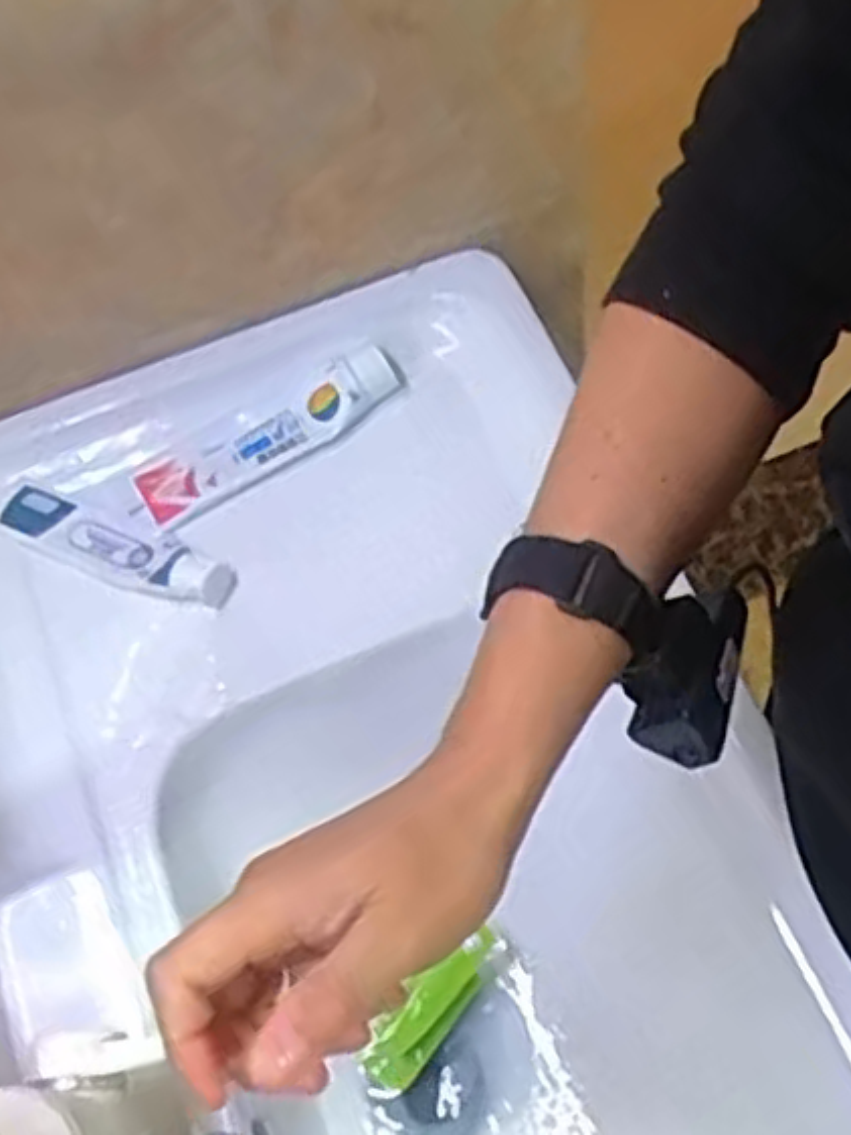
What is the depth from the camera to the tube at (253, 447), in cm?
79.0
